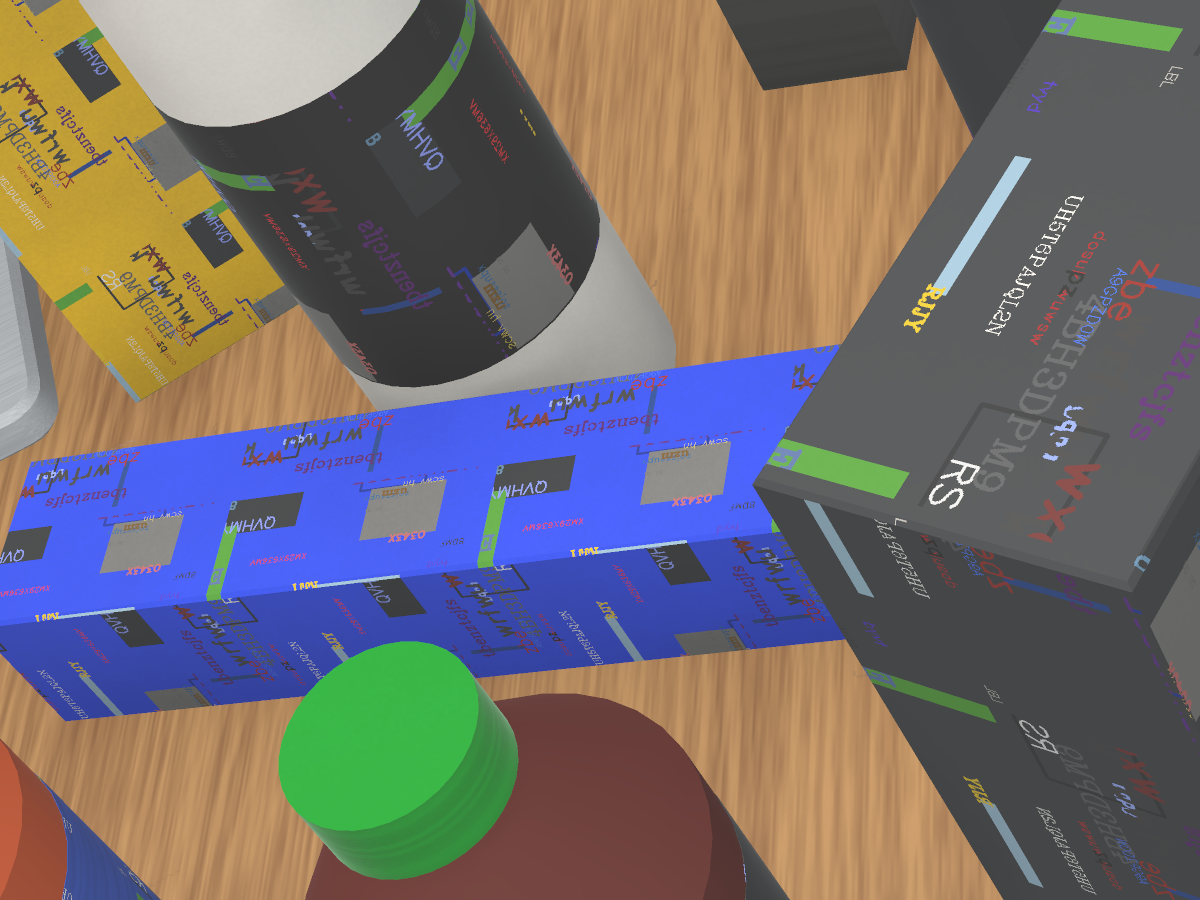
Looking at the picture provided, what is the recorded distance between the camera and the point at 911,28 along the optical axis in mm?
661

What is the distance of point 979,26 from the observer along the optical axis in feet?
1.75

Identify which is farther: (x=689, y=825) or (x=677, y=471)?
(x=677, y=471)

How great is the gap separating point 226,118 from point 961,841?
17.9 centimetres

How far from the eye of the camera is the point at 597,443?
57.4cm

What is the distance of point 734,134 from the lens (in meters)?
0.67

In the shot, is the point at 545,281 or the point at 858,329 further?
the point at 545,281

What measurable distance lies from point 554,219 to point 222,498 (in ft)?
0.28

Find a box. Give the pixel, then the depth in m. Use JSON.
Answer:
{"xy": [414, 542], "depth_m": 0.577}

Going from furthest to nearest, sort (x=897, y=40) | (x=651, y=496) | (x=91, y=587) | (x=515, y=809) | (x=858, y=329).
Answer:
(x=897, y=40)
(x=91, y=587)
(x=651, y=496)
(x=515, y=809)
(x=858, y=329)

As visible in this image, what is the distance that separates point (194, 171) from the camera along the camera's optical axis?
25.78 inches

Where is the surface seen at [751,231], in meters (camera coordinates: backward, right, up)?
(-0.645, 0.031, 0.045)

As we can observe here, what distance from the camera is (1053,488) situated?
0.37 meters

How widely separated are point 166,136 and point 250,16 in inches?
5.01

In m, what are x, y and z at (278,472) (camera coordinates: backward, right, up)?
(-0.604, -0.063, -0.004)

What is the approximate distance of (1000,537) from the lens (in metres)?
0.36

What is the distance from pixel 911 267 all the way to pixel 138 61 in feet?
0.63

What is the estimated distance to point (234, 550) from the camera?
23.43 inches
